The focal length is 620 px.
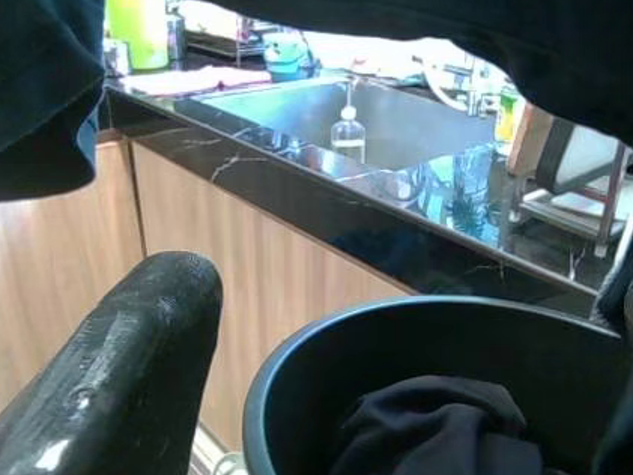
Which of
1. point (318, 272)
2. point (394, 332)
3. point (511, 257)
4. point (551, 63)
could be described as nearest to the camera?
point (551, 63)

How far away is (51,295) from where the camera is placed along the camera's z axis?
126.8 centimetres

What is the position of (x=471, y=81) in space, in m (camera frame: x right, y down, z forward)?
(0.276, -0.277, 1.046)

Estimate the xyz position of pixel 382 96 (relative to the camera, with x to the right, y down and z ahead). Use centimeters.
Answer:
(13.7, -29.0, 123.0)

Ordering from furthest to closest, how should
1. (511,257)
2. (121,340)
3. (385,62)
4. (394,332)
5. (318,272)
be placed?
(385,62), (318,272), (511,257), (394,332), (121,340)

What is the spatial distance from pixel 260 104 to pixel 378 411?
884 millimetres

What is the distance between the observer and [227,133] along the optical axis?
955 mm

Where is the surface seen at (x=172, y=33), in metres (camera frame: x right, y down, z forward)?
(-0.326, -0.463, 1.386)

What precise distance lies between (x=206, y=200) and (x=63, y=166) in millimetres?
702

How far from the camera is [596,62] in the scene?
228mm

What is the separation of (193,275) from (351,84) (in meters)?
1.25

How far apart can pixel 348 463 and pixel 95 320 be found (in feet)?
0.99

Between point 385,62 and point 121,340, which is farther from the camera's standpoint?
point 385,62

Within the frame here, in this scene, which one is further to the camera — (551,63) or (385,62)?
(385,62)

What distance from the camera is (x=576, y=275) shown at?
1.804 ft

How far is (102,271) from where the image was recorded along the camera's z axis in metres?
1.32

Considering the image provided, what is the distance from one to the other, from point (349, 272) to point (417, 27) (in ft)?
1.89

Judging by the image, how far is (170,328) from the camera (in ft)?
0.25

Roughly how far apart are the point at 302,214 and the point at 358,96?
511 mm

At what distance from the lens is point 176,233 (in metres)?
1.18

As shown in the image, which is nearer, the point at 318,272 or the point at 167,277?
the point at 167,277

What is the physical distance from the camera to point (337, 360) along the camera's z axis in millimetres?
410

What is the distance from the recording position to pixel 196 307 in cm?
8.6
